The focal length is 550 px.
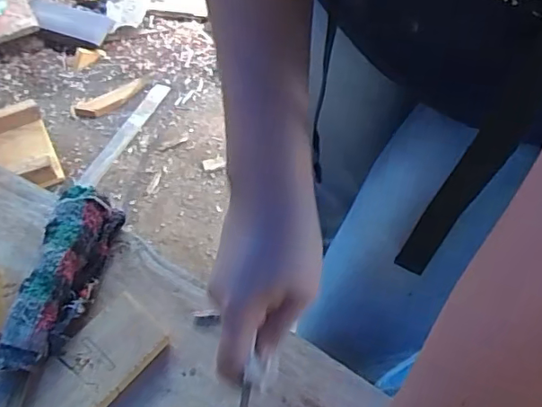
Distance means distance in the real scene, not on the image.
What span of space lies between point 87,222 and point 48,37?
1422 mm

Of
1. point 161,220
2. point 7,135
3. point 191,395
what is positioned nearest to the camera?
point 191,395

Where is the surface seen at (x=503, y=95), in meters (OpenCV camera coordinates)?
(0.134, -0.062, 0.327)

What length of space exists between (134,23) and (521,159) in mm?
1586

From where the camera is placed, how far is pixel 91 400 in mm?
406

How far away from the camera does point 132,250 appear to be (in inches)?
19.42

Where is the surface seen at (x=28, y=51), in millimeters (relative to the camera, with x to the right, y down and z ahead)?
(-753, -470, 1675)

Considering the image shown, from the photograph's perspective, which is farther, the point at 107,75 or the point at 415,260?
the point at 107,75

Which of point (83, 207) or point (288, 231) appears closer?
point (288, 231)

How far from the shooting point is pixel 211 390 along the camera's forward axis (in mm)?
426

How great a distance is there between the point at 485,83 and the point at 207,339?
27.8cm

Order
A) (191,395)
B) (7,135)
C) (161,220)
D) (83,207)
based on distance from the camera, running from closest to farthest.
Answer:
(191,395)
(83,207)
(161,220)
(7,135)

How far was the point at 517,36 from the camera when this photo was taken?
0.308 meters

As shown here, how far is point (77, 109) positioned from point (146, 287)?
1.208 meters

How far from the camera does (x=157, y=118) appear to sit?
60.15 inches

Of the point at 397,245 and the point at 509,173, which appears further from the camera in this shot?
the point at 397,245

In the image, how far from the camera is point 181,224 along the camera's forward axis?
1.296m

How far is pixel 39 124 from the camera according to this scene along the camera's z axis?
1498 millimetres

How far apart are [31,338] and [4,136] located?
1209 mm

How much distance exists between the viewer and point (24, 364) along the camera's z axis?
401mm

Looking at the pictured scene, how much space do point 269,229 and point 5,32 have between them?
160.7 centimetres

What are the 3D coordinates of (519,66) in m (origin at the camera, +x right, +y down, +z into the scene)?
(0.137, -0.075, 0.313)

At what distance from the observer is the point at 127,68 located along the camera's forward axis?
164.0 cm
